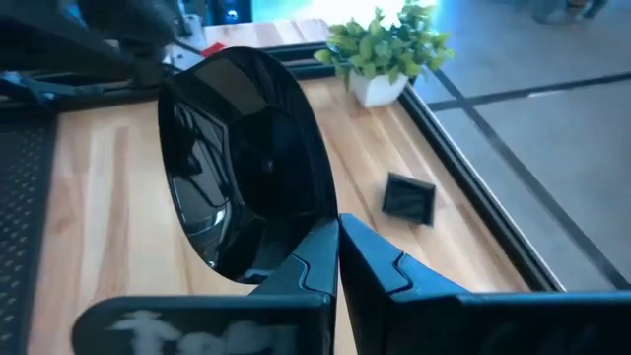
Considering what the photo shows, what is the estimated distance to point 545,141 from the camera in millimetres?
1768

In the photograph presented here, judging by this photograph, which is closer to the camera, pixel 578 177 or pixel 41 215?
pixel 41 215

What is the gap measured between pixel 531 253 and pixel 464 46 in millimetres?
2324

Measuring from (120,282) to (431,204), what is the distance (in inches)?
13.71

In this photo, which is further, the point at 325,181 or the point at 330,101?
the point at 330,101

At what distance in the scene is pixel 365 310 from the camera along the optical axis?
74mm

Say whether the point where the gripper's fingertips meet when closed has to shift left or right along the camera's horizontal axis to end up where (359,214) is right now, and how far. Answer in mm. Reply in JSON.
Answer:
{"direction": "right", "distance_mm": 44}

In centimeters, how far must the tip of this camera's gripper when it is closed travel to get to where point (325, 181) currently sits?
1.8

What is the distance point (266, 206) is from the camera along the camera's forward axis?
139 millimetres

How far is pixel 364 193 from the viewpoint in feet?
1.331

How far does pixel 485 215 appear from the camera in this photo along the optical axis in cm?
39.5

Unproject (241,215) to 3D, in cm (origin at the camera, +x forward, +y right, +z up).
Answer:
(14.6, -3.3, -1.8)

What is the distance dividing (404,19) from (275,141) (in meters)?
0.354

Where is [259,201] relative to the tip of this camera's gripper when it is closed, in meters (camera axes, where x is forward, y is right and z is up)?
(0.031, -0.034, 0.007)

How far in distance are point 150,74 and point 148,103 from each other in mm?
44

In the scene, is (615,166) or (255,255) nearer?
(255,255)

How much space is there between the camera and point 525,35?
8.155 ft

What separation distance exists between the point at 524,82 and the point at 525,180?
0.877 metres

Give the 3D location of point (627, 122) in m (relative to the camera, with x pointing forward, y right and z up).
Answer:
(1.944, 1.918, 0.321)

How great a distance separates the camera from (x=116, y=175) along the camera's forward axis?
0.385 metres

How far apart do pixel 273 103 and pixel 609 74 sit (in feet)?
10.095

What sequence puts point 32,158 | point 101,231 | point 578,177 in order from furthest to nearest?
point 578,177
point 32,158
point 101,231

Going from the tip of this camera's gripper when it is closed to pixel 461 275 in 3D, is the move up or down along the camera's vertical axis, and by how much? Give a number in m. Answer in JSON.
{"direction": "down", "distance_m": 0.093}

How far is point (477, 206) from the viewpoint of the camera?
404mm

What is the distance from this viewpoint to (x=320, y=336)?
0.114ft

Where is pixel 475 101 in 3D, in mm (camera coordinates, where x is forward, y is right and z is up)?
(1914, 970, 446)

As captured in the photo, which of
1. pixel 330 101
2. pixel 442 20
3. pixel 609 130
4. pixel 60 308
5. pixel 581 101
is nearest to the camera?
pixel 60 308
